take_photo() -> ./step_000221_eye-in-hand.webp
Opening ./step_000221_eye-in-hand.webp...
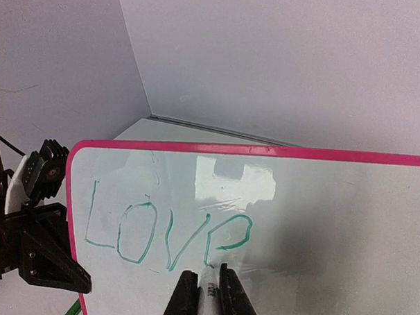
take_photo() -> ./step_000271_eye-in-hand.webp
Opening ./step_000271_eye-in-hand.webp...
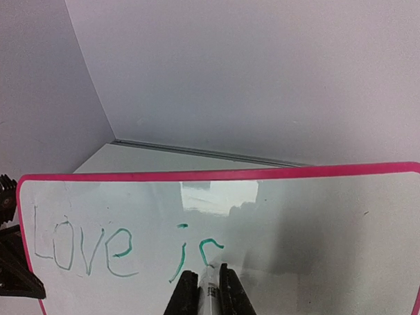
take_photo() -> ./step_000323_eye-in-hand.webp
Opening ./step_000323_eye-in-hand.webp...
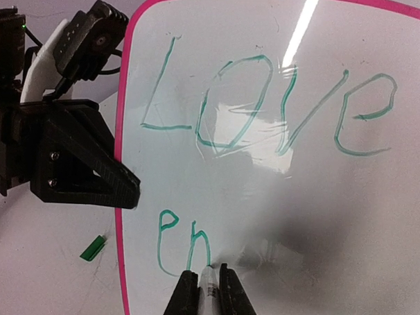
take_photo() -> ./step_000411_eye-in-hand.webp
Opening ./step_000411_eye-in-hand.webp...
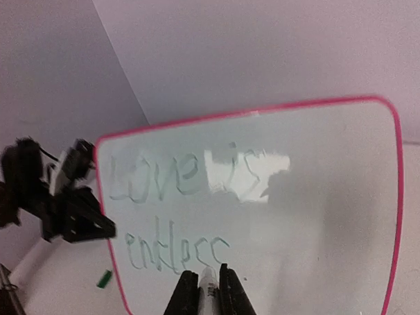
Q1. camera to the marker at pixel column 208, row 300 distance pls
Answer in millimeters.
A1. 72

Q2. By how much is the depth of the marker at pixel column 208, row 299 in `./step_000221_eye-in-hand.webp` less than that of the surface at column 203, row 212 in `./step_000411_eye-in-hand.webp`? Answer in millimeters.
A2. 170

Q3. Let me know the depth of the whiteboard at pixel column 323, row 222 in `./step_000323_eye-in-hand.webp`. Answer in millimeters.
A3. 103

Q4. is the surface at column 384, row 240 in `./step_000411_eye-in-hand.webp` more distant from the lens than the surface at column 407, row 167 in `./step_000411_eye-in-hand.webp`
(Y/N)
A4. N.

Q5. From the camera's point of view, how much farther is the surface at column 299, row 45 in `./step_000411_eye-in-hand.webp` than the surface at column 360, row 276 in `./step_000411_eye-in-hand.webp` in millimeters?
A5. 279

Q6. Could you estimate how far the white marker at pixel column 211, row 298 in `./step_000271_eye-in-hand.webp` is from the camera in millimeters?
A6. 70

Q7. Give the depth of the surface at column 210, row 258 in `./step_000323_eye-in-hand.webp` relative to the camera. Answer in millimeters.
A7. 131

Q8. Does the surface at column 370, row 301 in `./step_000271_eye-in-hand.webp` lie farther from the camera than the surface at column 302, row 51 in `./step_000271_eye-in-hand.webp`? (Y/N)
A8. N.

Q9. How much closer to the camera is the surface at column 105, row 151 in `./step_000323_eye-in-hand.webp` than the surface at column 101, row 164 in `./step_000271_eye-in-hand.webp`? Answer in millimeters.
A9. 526

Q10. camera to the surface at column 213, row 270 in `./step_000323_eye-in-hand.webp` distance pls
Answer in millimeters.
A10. 130

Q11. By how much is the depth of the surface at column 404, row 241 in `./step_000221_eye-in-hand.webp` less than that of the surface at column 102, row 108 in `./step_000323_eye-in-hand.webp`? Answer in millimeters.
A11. 440

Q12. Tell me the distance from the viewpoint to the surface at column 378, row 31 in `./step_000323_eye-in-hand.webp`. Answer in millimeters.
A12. 79

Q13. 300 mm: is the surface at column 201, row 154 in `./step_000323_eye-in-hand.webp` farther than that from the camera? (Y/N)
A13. N.

